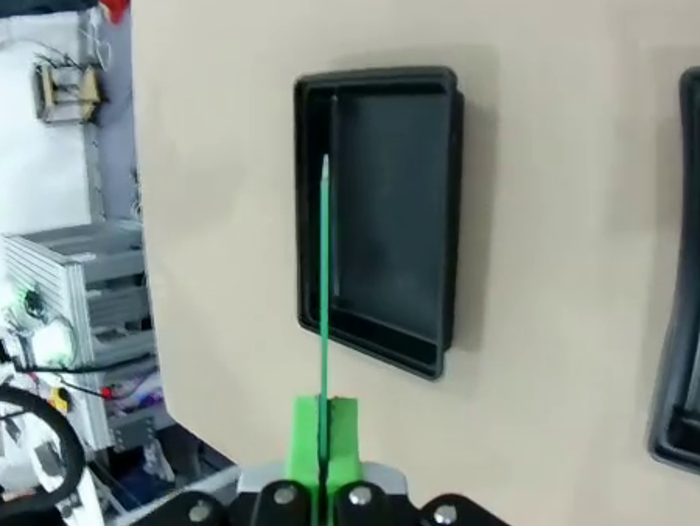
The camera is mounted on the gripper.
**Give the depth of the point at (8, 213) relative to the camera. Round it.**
Somewhere near 107 in.

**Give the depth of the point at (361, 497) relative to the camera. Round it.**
Somewhere near 4 in.

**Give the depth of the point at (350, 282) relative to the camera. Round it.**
Somewhere near 17 in.

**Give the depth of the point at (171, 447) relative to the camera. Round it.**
Somewhere near 93 in.

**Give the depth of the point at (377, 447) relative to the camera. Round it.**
Somewhere near 17 in.

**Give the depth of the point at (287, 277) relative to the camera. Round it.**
Somewhere near 19 in.

